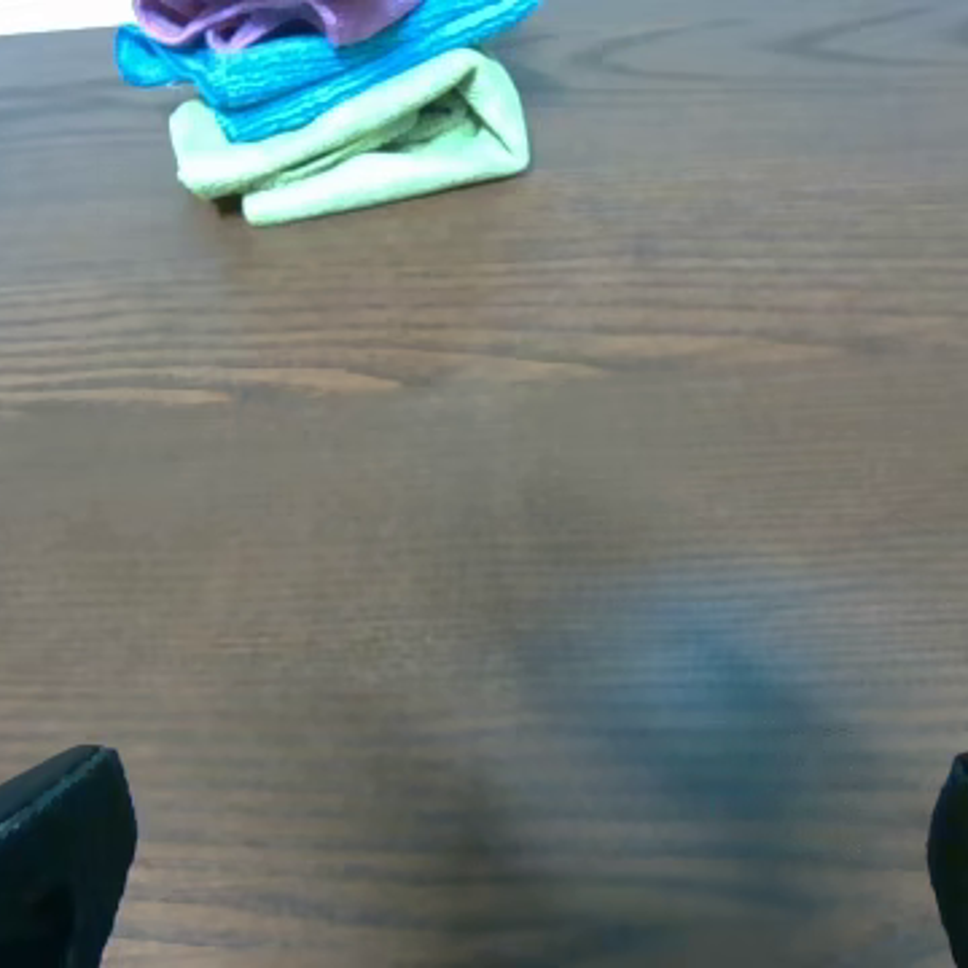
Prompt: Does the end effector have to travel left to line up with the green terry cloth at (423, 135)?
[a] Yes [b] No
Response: a

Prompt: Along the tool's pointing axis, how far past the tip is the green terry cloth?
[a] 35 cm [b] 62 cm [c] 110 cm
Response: a

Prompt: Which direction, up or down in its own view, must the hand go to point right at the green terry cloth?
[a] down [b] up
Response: b

